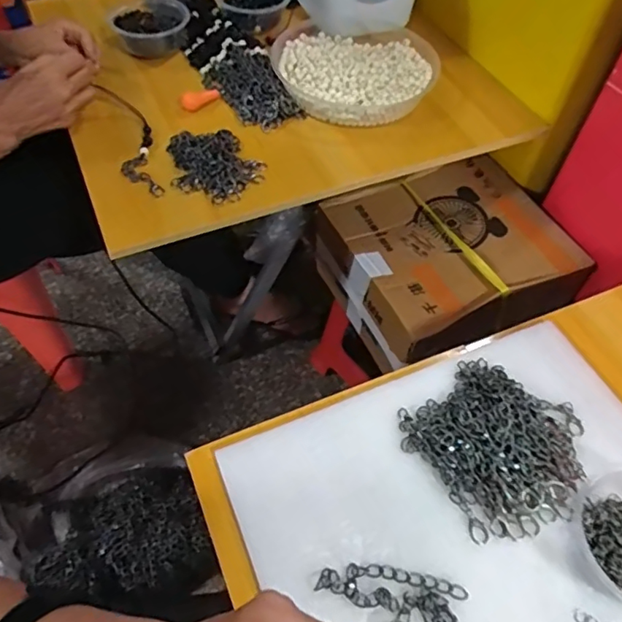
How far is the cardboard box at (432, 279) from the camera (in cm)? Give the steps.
Endpoints: (334, 297), (550, 217)
Physical span ≈ 36.4 cm
Apparent span = √((550 - 334)² + (297 - 217)²) = 230 px
Focal length ≈ 540 px
Depth = focal length × physical span / apparent span = 540 × 36.4 / 230 = 85.5 cm
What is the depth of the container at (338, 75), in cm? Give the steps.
Endpoints: (270, 56), (440, 71)
Physical span ≈ 25.3 cm
Apparent span = √((440 - 270)² + (71 - 56)²) = 171 px
Depth = focal length × physical span / apparent span = 540 × 25.3 / 171 = 79.9 cm
